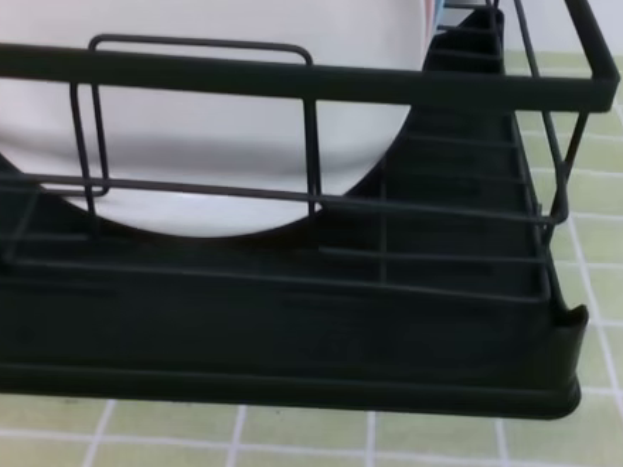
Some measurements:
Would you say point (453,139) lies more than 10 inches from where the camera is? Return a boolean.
True
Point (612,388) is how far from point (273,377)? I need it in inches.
5.3 inches
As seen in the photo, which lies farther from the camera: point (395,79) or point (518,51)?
Point (518,51)
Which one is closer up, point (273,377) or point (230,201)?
Point (273,377)
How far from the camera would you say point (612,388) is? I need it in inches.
13.2 inches
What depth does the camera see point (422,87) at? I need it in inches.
10.6 inches
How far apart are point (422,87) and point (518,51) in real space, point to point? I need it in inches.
11.5 inches
